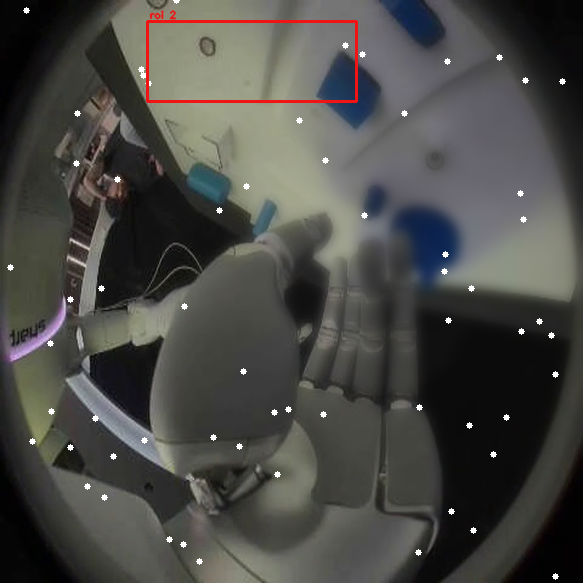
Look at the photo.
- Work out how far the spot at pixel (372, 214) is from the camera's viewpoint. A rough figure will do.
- 10 centimeters
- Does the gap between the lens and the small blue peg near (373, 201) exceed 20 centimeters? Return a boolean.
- false
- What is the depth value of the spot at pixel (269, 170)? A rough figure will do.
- 14 centimeters
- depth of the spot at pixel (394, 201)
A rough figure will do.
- 10 centimeters
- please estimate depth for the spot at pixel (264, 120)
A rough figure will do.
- 9 centimeters
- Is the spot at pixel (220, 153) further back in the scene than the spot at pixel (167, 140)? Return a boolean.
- false
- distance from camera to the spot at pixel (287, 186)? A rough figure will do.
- 15 centimeters
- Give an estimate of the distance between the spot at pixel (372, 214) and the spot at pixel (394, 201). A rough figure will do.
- 2 centimeters
